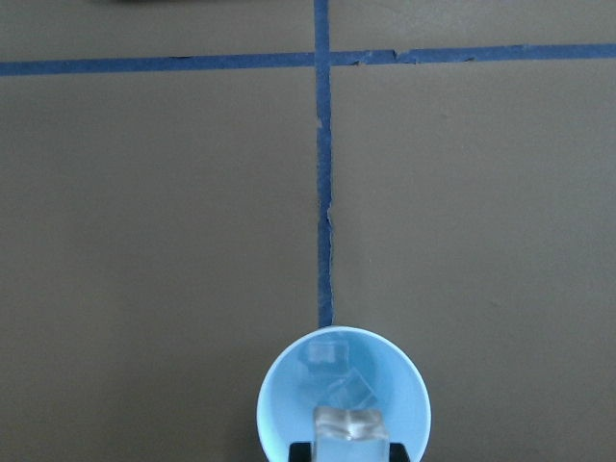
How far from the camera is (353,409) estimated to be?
265 mm

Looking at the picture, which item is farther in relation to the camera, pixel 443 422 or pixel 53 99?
pixel 53 99

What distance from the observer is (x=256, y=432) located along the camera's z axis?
0.28m

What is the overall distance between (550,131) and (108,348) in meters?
0.32

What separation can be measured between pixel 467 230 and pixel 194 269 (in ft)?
0.58

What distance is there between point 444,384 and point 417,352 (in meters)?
0.03

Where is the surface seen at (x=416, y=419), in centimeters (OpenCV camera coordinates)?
(5.3, 9.4, 22.0)

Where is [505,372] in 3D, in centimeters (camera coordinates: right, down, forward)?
(12.3, 9.0, 27.8)

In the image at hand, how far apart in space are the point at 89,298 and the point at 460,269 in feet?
0.79

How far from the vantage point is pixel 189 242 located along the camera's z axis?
0.954ft

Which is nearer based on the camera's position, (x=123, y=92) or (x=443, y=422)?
(x=443, y=422)

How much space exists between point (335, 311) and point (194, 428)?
0.378 ft

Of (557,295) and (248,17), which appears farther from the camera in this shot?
(248,17)

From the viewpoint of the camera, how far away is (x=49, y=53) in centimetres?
30.3

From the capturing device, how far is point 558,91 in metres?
0.29

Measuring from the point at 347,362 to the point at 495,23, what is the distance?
0.791 ft

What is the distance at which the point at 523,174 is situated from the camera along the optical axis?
11.31 inches

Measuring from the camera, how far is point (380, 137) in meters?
0.29

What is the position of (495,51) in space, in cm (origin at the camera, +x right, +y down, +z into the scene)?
(12.3, -11.8, 29.4)

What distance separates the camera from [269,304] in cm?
28.6

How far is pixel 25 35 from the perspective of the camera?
30.5 cm
